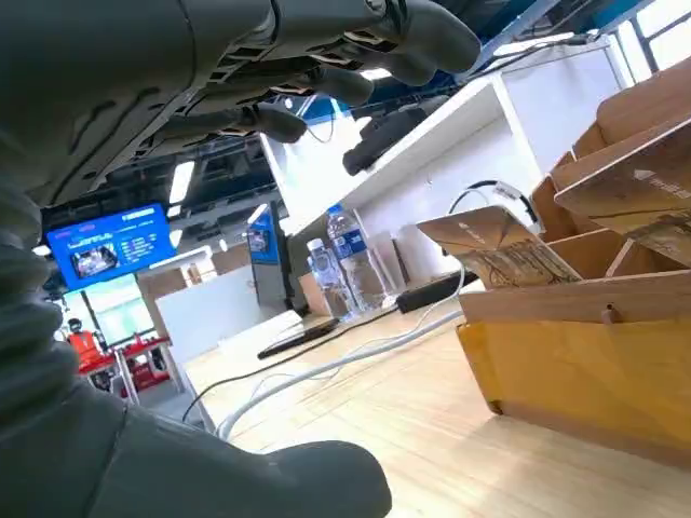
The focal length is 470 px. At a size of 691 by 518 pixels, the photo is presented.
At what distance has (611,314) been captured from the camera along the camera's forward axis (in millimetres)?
160

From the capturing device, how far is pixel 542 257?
17.4 centimetres

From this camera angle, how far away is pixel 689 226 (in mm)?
114

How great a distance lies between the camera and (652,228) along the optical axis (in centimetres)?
12.2

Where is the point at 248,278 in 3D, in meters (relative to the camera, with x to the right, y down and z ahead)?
(-0.340, 0.072, 1.679)

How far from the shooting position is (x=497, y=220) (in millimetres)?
169

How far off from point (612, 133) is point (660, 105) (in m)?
0.032

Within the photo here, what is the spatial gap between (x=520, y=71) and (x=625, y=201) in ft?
1.514

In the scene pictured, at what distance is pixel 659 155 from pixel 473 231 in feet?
0.303

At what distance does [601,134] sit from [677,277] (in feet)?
0.647

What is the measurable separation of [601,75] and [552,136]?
4.90 inches

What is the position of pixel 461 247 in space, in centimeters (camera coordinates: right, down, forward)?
(5.2, -0.5, 20.4)

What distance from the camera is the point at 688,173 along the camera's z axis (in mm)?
98

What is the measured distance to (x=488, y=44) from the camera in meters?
4.383

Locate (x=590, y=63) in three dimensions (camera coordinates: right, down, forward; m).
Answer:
(0.298, -0.239, 0.549)

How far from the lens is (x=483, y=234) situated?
184mm

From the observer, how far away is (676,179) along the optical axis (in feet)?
0.330
